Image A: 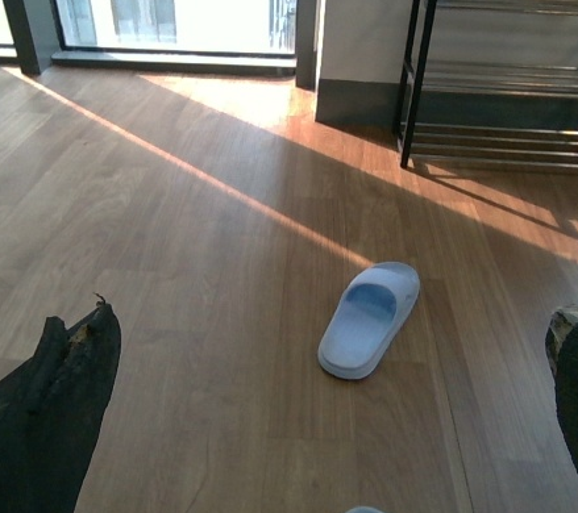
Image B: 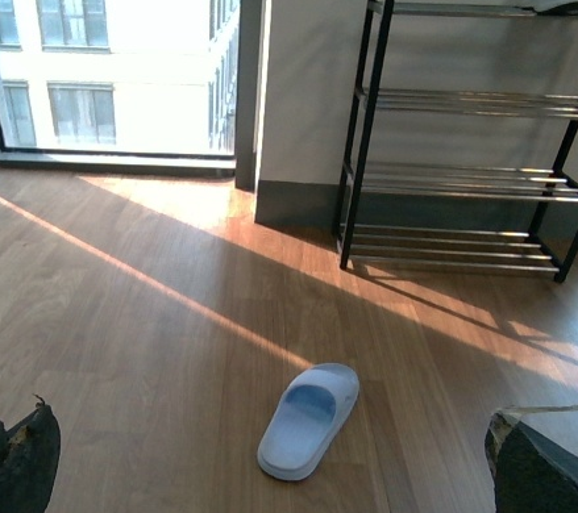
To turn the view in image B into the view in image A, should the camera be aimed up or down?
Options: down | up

down

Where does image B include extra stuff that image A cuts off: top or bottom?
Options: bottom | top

top

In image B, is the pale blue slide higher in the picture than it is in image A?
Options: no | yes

no

